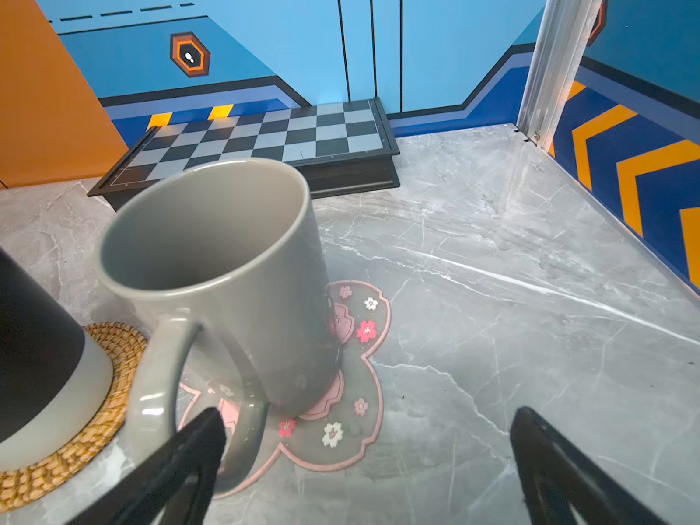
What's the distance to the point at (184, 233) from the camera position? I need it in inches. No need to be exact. 6 inches
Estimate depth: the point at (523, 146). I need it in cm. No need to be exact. 35 centimeters
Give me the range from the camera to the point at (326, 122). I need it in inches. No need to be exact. 14 inches
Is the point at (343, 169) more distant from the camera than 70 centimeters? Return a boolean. false
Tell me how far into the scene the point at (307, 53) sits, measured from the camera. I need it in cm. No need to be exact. 37 centimeters
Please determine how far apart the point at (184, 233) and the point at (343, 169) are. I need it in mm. 194 millimeters
